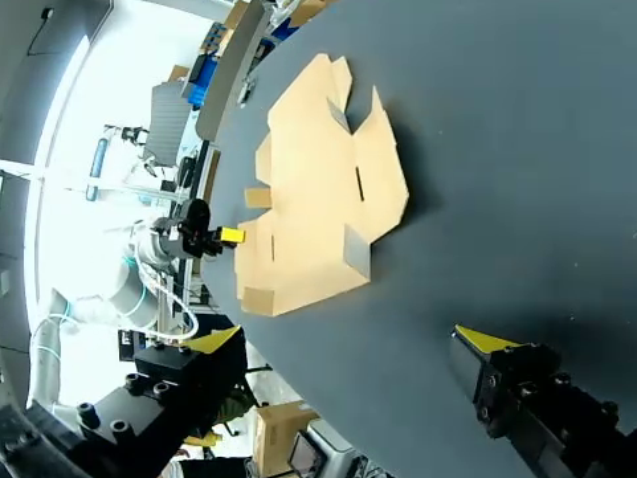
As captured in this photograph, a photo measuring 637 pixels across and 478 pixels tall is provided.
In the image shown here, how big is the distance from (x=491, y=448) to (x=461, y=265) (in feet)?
0.491

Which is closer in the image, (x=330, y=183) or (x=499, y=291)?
(x=499, y=291)

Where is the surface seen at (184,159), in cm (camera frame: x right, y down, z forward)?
(-75.2, -43.2, 138.4)

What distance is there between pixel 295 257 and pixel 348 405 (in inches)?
7.67

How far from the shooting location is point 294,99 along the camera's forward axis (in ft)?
1.411

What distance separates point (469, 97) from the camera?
194 mm

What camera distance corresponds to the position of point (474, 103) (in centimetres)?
18.9

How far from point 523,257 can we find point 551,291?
31 millimetres

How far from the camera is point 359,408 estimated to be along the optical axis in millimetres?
245

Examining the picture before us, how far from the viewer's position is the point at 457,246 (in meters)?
0.193

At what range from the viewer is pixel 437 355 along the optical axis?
0.191 m

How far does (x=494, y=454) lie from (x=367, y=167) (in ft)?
0.927

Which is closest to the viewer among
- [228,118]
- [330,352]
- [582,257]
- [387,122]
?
[582,257]

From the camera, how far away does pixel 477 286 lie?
0.573 ft

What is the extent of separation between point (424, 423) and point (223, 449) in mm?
3922

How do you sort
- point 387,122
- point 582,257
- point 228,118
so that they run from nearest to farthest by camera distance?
point 582,257, point 387,122, point 228,118

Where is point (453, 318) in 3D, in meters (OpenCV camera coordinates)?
(0.100, 0.061, 0.186)

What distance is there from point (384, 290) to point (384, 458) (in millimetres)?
175

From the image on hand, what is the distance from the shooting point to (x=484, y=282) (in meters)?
0.171

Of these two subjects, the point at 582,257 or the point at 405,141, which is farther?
the point at 405,141

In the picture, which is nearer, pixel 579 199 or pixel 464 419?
pixel 579 199

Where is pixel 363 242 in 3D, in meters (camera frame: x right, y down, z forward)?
(0.044, 0.004, 0.271)

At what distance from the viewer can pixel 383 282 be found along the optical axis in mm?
249
